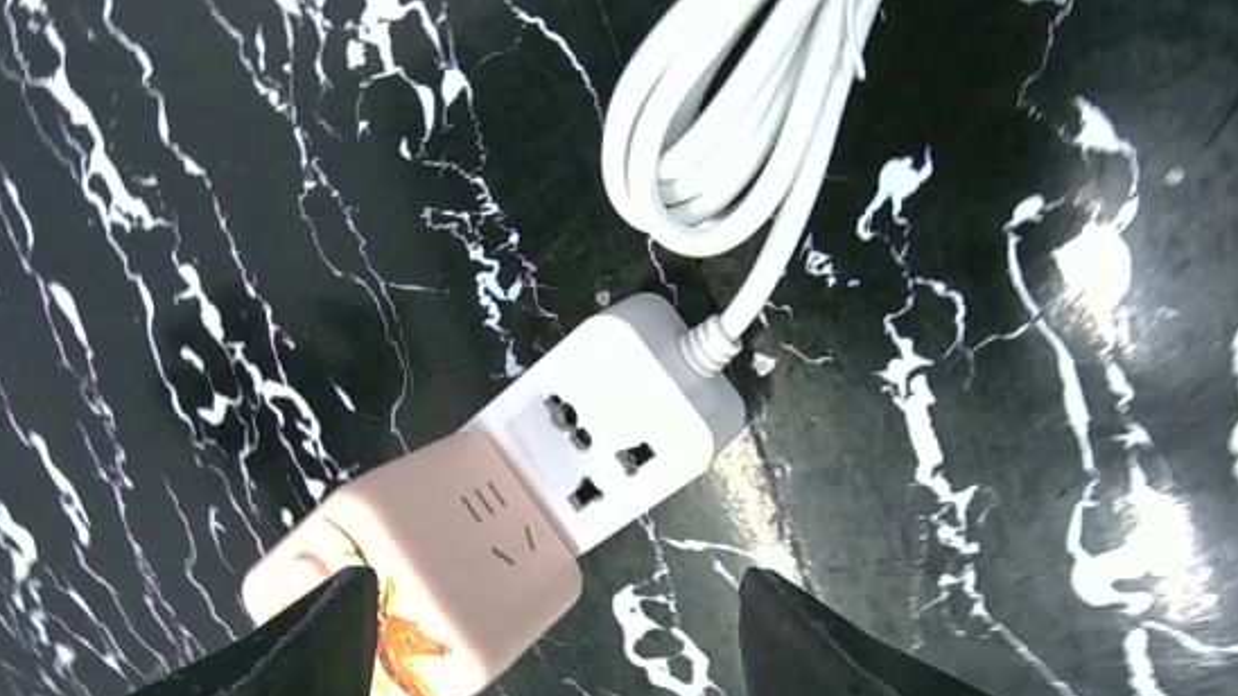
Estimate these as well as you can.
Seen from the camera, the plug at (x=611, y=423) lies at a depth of 23 cm.
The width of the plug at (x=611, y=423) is 5 cm.
